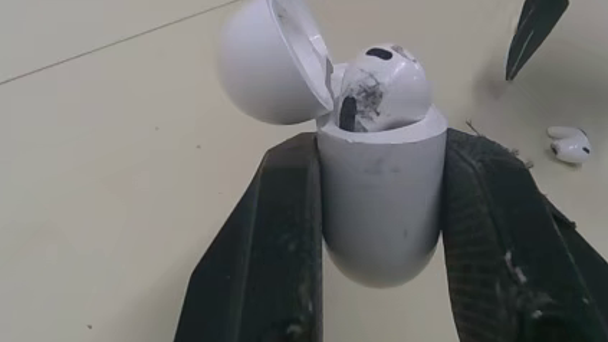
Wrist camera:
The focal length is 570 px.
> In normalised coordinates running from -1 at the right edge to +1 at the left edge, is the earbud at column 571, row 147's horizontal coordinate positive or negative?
negative
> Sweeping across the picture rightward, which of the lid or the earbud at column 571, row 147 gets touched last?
the earbud
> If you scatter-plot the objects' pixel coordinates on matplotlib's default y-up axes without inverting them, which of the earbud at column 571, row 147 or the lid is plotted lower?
the lid
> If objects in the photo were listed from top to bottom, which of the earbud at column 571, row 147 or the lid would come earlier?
the lid
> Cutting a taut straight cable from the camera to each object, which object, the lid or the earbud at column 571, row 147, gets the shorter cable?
the lid
